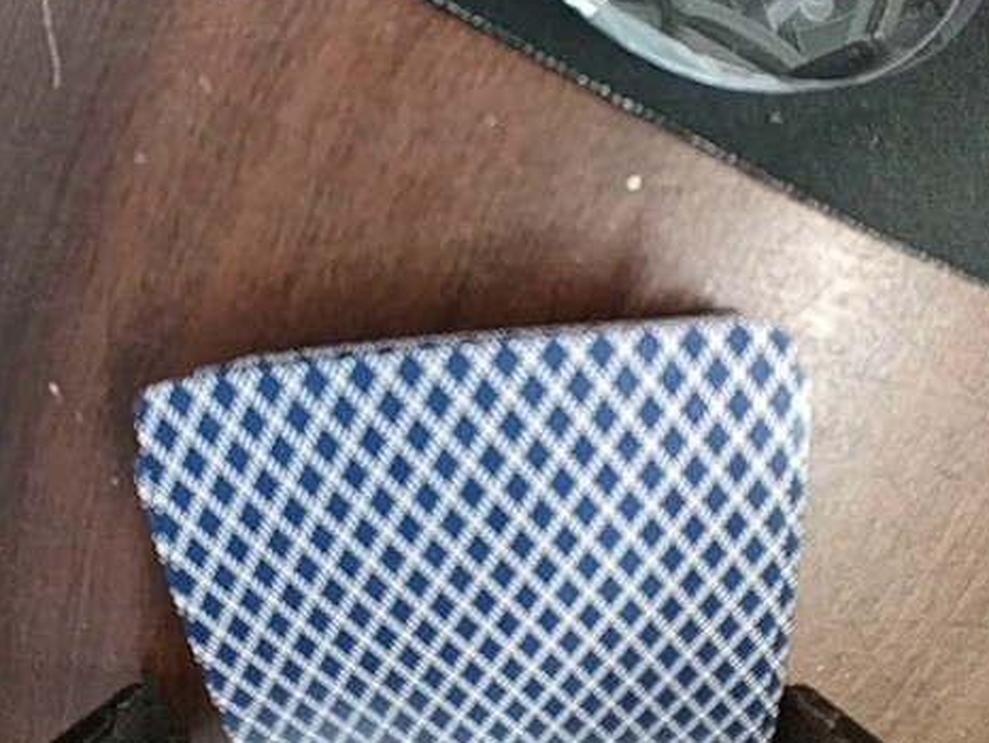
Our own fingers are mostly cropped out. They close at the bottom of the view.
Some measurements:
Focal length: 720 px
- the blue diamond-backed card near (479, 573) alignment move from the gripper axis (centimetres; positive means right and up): (0.1, 4.0)
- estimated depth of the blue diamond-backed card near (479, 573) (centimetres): 6.8
